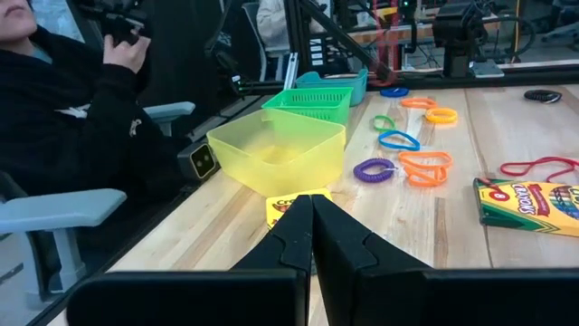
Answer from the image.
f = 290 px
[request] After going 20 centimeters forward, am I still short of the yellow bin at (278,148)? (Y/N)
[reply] Y
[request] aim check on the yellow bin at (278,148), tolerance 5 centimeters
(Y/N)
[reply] N
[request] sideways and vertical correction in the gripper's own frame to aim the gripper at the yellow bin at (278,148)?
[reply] 2.8 centimeters left / 10.0 centimeters down
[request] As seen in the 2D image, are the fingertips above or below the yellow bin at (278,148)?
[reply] below
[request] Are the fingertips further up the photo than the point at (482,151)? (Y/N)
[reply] N
